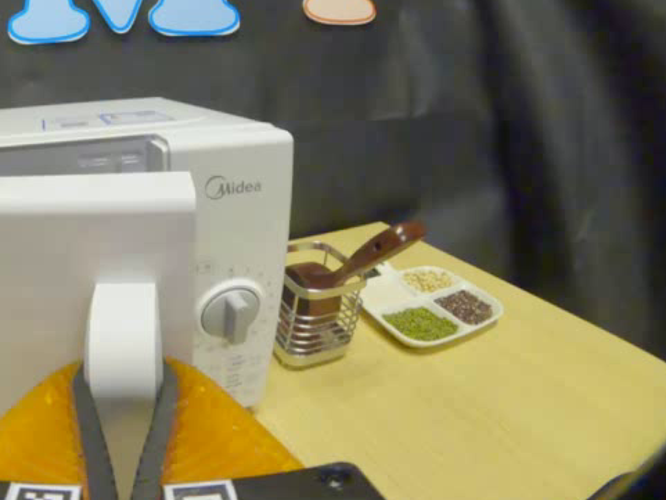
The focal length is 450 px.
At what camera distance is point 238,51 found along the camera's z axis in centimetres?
62.4

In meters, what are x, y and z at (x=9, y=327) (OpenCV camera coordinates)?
(-0.115, 0.040, 0.132)

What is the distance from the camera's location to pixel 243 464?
9.7 cm

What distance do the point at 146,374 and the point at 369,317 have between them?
1.489ft

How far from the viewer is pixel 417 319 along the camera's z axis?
0.546 m

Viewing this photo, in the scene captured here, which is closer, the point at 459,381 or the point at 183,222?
the point at 183,222

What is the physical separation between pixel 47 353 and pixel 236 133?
6.39 inches

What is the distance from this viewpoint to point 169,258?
15.0cm

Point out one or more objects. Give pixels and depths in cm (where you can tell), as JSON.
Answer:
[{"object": "microwave", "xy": [226, 209], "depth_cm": 24.7}, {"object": "wire caddy", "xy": [313, 313]}, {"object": "dial", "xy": [230, 309], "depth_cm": 28.3}, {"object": "handle", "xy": [122, 334], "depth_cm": 12.7}]

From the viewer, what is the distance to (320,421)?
1.270ft

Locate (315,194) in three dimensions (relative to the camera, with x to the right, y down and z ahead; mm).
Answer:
(-31, -107, 770)

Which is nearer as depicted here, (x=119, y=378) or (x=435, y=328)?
(x=119, y=378)

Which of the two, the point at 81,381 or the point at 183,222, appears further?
the point at 183,222

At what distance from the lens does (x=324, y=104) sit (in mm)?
738

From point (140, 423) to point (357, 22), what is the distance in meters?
0.825

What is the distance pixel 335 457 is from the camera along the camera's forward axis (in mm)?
347

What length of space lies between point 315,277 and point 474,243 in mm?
753

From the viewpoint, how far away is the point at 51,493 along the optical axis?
6.5cm
